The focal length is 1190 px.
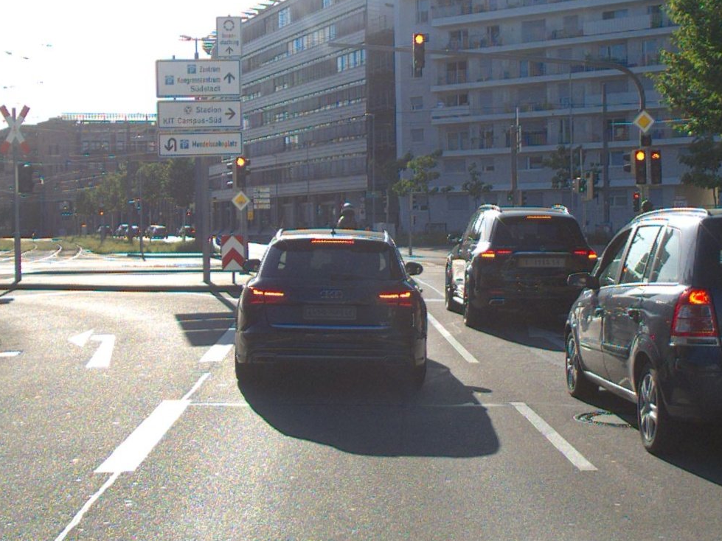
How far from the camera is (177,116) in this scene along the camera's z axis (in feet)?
91.0

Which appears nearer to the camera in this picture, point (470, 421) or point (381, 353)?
point (470, 421)

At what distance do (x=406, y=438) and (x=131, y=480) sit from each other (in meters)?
2.18

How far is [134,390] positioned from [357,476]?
4414 mm

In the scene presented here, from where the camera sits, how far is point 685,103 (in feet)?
70.6

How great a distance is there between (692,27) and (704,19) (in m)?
0.26

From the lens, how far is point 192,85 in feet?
90.9

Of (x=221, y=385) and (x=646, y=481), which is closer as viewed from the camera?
(x=646, y=481)

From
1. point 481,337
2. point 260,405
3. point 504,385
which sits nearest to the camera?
point 260,405

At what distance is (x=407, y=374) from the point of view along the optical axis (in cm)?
1134

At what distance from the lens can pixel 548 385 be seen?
1132 cm

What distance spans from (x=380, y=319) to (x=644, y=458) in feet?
11.3

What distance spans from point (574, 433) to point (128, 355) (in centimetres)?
708

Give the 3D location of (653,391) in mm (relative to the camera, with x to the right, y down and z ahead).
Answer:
(2027, 798, 8293)

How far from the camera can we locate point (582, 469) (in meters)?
7.39

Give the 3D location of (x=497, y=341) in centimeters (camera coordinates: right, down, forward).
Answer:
(179, 89, 1566)

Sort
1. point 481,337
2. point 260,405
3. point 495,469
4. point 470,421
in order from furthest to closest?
point 481,337 > point 260,405 > point 470,421 > point 495,469

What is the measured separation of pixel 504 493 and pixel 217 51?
22.2 meters

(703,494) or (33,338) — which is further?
(33,338)

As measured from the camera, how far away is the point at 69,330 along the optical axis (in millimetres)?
18052

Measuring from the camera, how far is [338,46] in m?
29.6

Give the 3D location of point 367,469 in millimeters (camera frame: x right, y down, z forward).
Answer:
(41, 1161, 7354)

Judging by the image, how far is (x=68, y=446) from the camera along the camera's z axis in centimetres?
821
